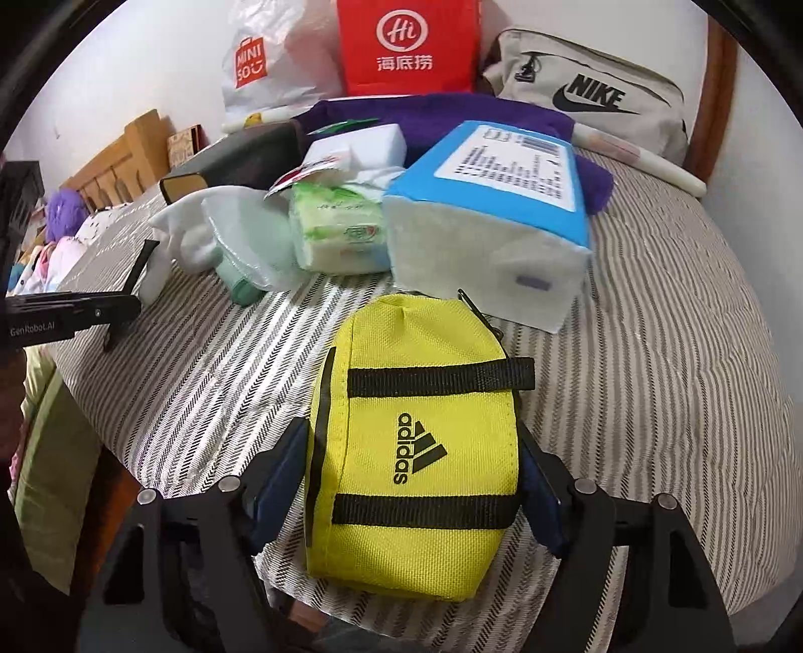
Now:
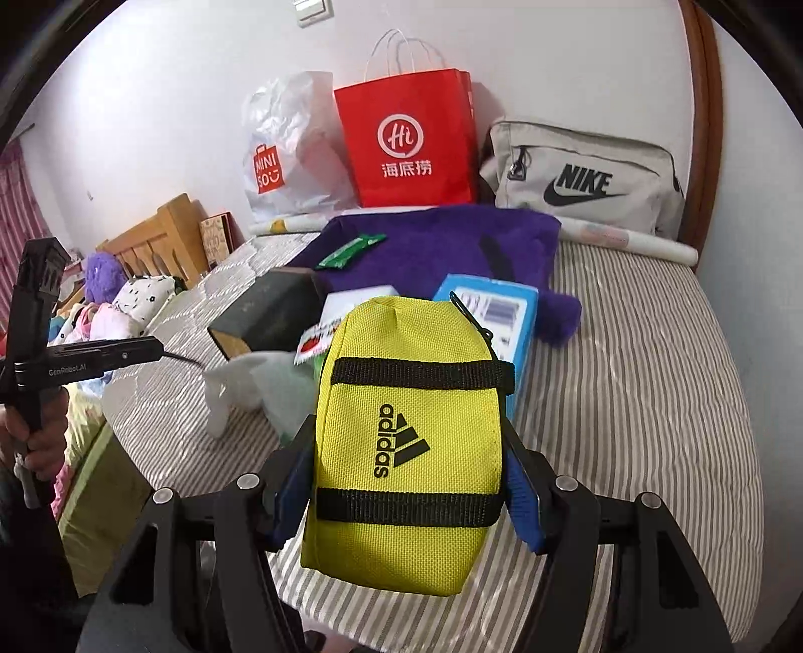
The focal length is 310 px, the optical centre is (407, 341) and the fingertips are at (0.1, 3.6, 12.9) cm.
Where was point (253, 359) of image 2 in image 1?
[212, 193]
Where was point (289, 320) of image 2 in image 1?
[264, 168]
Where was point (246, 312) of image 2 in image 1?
[210, 153]
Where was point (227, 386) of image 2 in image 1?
[171, 234]
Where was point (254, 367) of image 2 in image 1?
[210, 199]
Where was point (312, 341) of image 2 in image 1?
[290, 174]
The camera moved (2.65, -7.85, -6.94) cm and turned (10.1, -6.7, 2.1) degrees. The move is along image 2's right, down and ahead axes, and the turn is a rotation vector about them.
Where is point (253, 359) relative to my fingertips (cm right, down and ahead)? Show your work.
Same point in image 1: (212, 193)
Lens distortion: too large to triangulate
Depth ≈ 25.5 cm
Right of the camera ≈ -13.9 cm
Down from the camera ≈ 1.6 cm
Offset = (right, down, depth) − fingertips = (-13.9, 1.6, 25.5) − (0.1, 3.6, 12.9) = (-14.0, -2.0, 12.6) cm
Between the fingers? no
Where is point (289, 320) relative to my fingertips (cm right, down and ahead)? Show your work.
Same point in image 1: (264, 168)
Lens distortion: too large to triangulate
Depth ≈ 31.1 cm
Right of the camera ≈ -12.5 cm
Down from the camera ≈ -2.3 cm
Offset = (right, down, depth) − fingertips = (-12.5, -2.3, 31.1) − (0.1, 3.6, 12.9) = (-12.6, -5.9, 18.2) cm
Between the fingers? no
